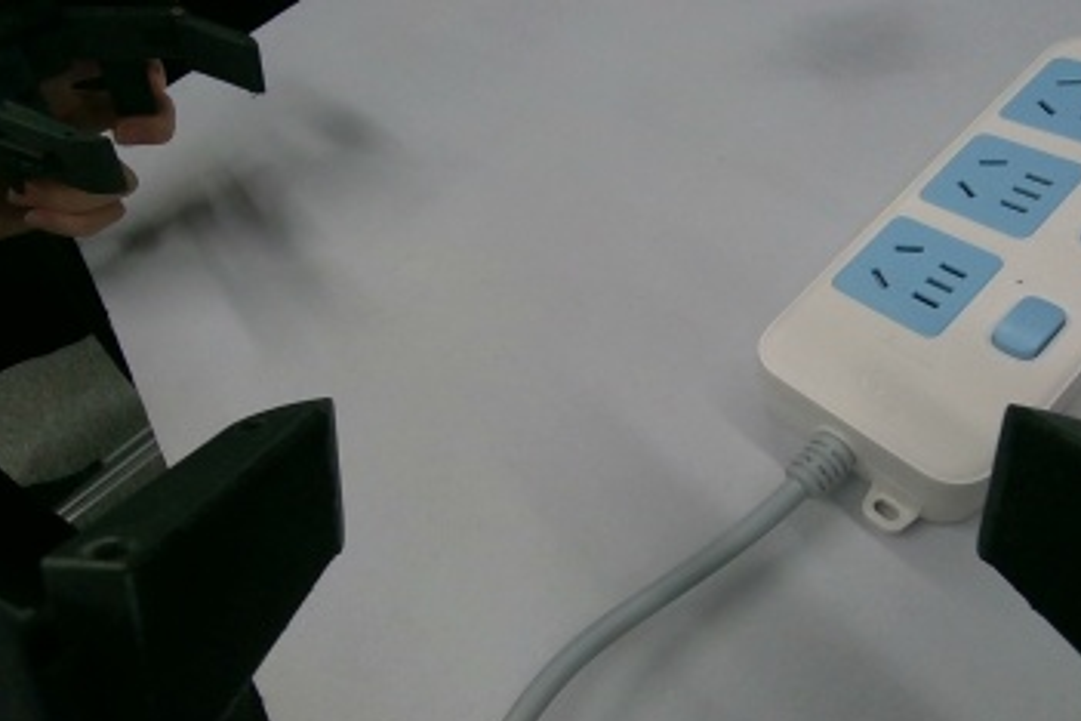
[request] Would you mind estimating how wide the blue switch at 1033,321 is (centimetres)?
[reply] 1.2 cm.
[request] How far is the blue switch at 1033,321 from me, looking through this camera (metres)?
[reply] 0.171 m.
